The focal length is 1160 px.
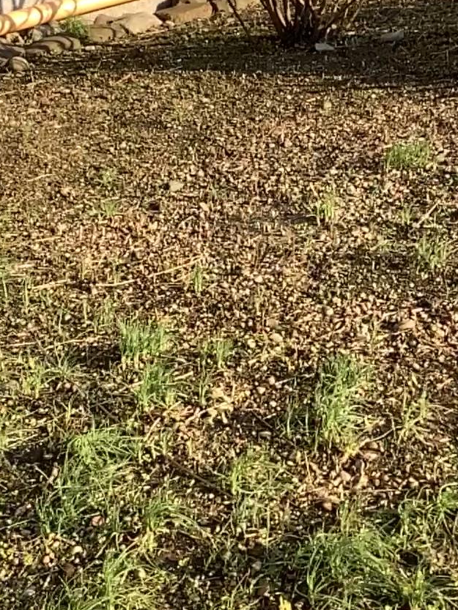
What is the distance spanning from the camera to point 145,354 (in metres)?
2.94

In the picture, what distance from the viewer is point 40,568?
2.30 metres

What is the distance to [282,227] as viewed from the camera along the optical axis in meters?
3.69

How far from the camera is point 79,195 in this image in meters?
4.08

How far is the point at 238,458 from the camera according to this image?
250 centimetres

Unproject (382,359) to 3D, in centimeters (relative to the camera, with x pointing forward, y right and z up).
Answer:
(286, 38, -13)

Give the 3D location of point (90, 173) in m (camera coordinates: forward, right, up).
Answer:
(4.27, -0.50, 0.48)

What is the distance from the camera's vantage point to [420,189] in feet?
12.7

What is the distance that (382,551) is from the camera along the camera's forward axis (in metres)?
2.19

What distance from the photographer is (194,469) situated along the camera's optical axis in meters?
2.49

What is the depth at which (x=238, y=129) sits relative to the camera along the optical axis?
181 inches
